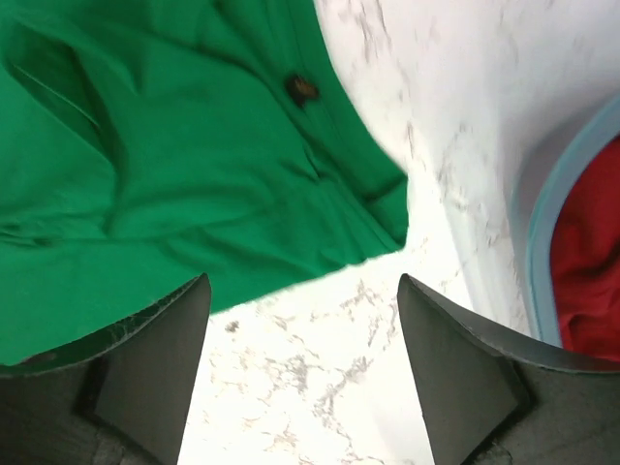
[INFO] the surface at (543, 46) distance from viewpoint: 20.7 cm
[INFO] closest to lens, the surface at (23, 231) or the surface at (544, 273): the surface at (544, 273)
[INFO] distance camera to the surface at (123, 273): 23.6 cm
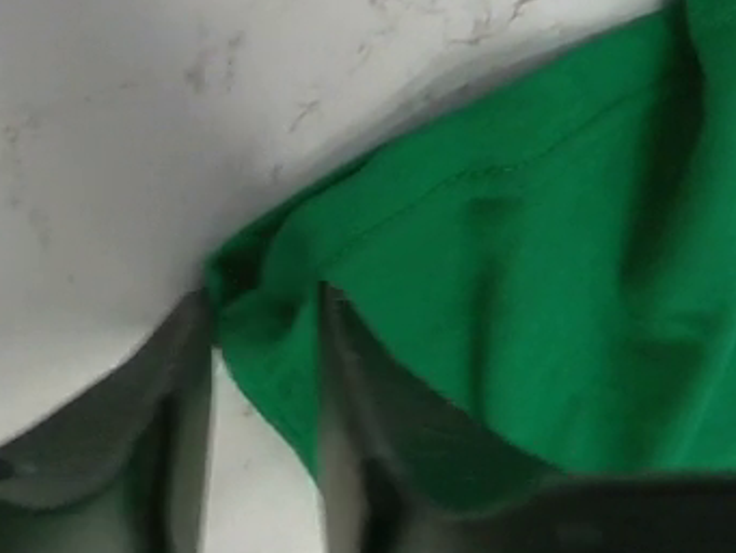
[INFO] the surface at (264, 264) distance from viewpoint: 14.8 cm
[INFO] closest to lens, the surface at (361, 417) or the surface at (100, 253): the surface at (361, 417)
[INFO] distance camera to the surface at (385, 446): 8.4 cm
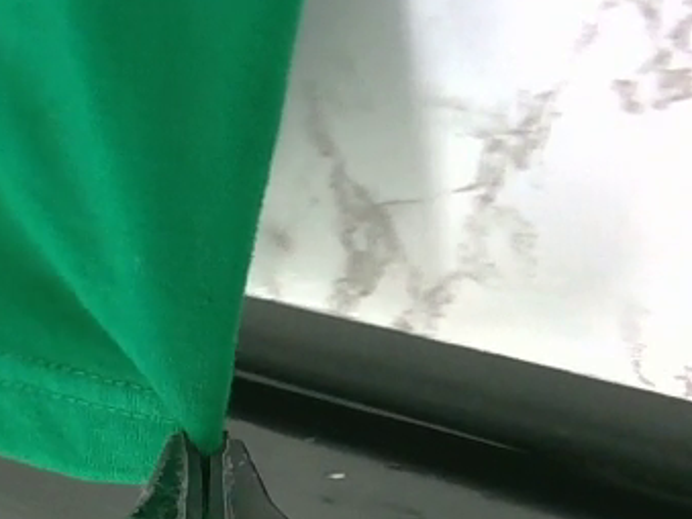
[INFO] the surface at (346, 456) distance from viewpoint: 20.6 cm
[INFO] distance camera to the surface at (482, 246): 17.3 cm
